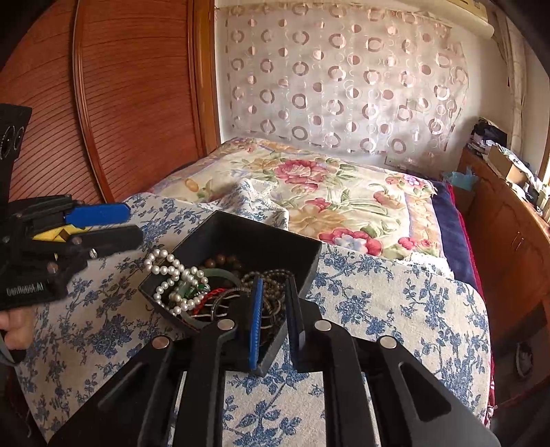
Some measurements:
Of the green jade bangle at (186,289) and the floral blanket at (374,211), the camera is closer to the green jade bangle.
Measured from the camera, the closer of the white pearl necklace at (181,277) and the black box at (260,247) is the white pearl necklace.
